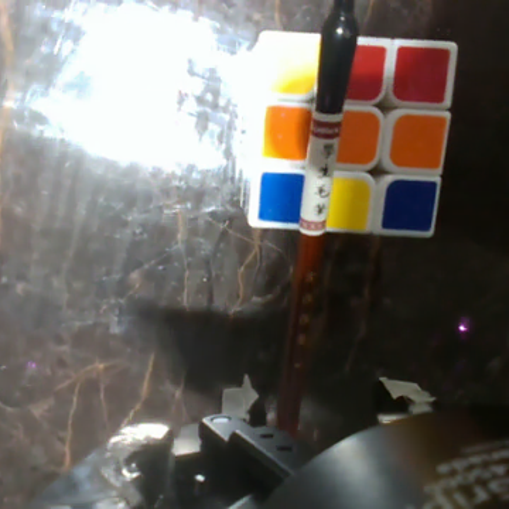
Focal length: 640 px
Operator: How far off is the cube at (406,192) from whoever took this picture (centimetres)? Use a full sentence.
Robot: Seen from the camera, the cube at (406,192) lies at a depth of 18.6 centimetres.
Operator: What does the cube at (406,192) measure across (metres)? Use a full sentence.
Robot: The width across the cube at (406,192) works out to 0.018 metres.
